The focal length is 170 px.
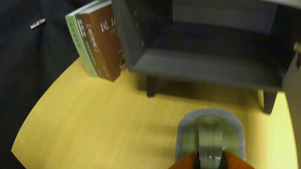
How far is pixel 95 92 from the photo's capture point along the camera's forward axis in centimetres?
48.3

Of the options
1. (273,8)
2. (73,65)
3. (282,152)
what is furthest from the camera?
(73,65)

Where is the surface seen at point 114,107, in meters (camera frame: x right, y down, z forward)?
(-0.095, 0.066, 0.421)

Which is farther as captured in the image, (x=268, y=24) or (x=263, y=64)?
(x=268, y=24)

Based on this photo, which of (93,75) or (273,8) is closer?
(273,8)

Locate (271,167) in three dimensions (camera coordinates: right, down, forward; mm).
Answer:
(208, 187, 218)

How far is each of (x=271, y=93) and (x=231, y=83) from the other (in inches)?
4.31

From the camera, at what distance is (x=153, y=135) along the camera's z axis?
339 mm

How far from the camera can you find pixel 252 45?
35.8 centimetres

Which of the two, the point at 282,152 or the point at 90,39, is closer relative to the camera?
the point at 282,152

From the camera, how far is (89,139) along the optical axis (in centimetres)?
36.6

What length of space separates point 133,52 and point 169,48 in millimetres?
92

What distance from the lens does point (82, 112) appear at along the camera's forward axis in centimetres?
43.5

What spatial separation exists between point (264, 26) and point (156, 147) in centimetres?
50.1

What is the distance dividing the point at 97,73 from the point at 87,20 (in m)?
0.20

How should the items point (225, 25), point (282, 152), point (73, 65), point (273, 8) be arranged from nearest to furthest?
point (282, 152), point (273, 8), point (225, 25), point (73, 65)

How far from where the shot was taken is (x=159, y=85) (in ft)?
1.46

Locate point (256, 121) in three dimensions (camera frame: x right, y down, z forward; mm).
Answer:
(223, 95, 302)

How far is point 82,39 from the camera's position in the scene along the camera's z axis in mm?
447

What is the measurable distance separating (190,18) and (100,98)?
39.7cm

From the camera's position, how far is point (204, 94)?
1.288 feet

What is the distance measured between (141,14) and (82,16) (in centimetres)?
16.2

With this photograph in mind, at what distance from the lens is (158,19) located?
45.2 cm
